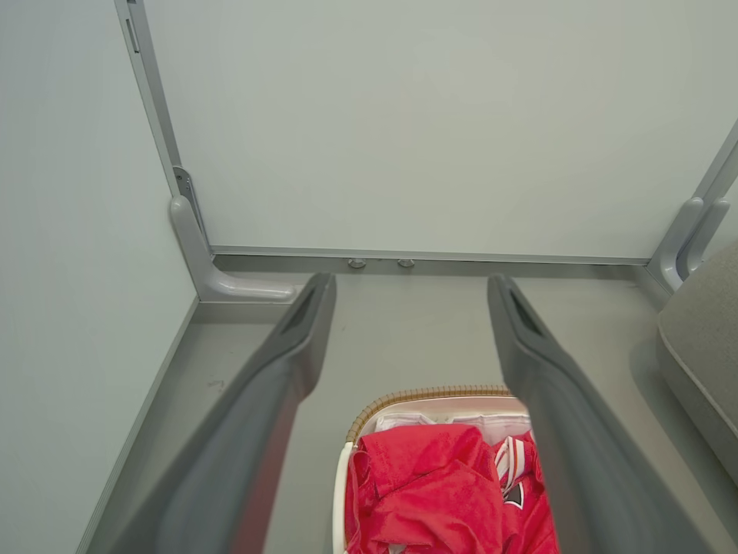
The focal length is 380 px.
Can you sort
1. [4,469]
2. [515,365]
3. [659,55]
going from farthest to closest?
[659,55] → [4,469] → [515,365]

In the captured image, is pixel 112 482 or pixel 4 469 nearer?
pixel 4 469

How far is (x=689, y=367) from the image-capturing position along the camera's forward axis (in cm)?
50.9

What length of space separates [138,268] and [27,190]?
17.4cm

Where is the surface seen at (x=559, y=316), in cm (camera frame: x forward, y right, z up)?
(74.7, 39.6, -8.2)

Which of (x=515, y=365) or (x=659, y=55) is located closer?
(x=515, y=365)

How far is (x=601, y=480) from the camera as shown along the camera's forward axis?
0.180 ft

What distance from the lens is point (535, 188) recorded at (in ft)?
2.211

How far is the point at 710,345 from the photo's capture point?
1.552 feet

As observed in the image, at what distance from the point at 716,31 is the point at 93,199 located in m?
0.875

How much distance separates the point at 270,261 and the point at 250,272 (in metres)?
0.049

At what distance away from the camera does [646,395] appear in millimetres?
609

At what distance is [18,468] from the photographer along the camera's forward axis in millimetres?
306

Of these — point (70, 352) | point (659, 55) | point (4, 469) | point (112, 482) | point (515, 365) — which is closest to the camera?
point (515, 365)

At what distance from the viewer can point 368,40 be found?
0.518 metres

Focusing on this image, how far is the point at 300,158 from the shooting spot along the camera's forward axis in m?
0.632

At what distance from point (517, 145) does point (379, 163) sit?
24.2 cm

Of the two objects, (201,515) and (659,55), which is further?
(659,55)

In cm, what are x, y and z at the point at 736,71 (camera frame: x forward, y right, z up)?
(53.5, 61.3, 34.2)

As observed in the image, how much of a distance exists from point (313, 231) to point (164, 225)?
268 millimetres

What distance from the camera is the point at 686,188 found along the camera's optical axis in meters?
0.673

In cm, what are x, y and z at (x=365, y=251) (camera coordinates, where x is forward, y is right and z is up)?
(76.4, -0.4, 5.2)

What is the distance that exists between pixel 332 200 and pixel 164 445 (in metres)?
0.457
